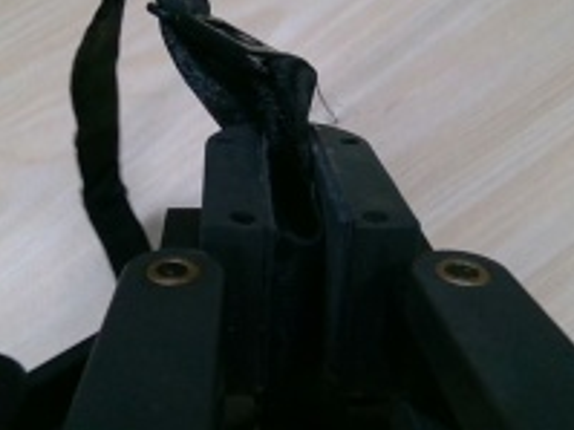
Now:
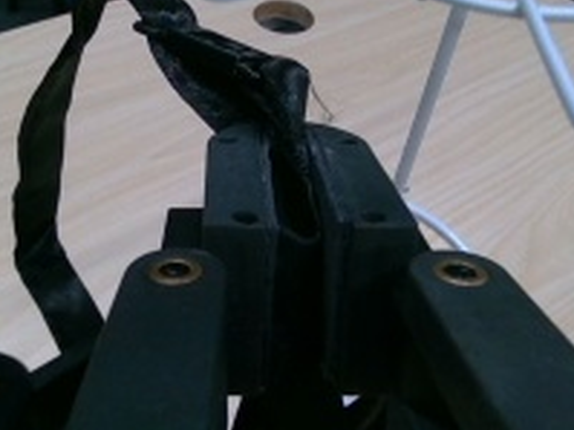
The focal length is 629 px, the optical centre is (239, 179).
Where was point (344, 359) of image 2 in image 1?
on the gripper
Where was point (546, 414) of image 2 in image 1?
on the gripper
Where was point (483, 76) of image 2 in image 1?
out of view
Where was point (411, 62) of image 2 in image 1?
out of view
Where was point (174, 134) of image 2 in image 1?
out of view
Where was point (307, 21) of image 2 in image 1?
out of view
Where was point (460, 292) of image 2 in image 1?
on the gripper
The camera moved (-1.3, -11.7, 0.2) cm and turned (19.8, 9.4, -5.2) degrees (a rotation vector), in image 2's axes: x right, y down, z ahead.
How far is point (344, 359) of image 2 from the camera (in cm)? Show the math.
Same point in image 1: it moves with the camera, so can't triangulate
Depth ≈ 8.7 cm
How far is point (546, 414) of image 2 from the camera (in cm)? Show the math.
Same point in image 1: it moves with the camera, so can't triangulate
Depth ≈ 5.5 cm
